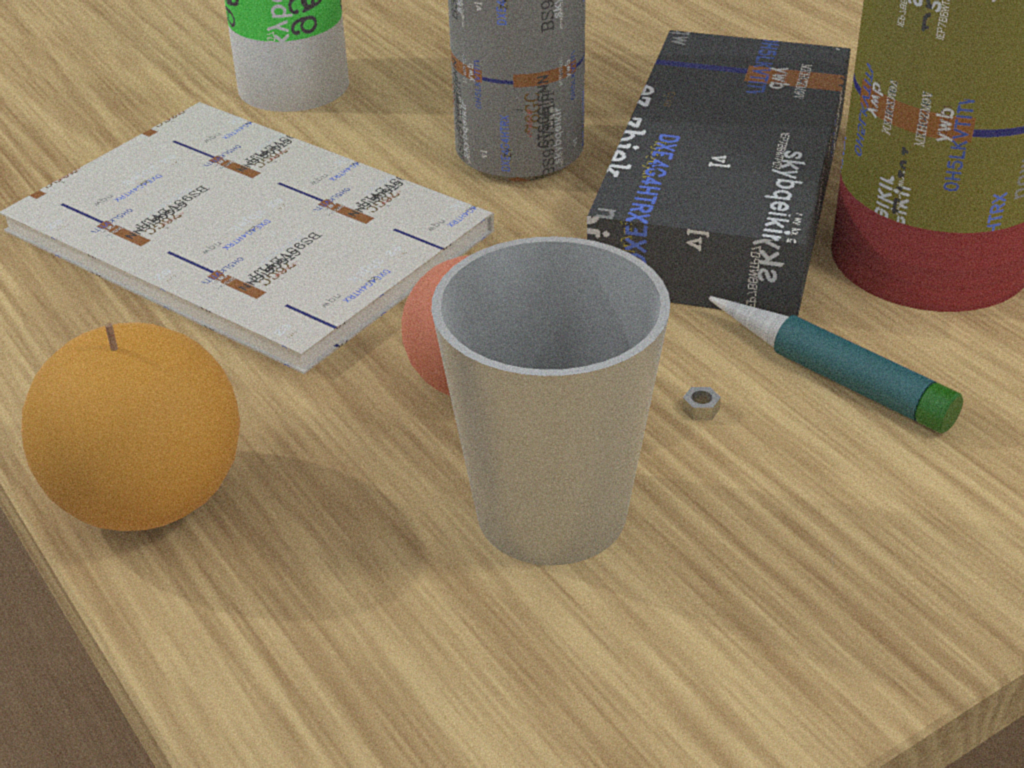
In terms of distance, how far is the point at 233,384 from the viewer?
2.000ft

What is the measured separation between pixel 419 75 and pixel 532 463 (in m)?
0.388

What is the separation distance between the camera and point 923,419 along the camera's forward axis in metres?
0.572

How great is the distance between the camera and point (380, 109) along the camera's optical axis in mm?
789

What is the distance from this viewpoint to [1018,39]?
1.836ft

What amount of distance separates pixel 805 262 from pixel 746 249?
0.087ft

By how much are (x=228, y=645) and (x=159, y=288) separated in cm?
20.3

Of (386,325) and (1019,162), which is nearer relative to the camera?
(1019,162)

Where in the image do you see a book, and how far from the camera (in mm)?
[250,232], 679 mm

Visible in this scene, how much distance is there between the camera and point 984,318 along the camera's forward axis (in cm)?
63.4

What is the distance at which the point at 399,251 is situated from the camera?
664mm

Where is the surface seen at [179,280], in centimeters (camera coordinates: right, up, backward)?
(-14.4, 4.5, -65.0)

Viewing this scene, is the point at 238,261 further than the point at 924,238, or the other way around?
the point at 238,261

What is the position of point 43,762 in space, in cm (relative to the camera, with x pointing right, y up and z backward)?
(-42.7, -34.5, -136.5)

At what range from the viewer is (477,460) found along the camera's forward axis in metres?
0.504

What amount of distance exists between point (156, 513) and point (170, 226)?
8.15 inches

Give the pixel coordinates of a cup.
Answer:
[556, 421]

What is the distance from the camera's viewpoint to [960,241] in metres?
0.616
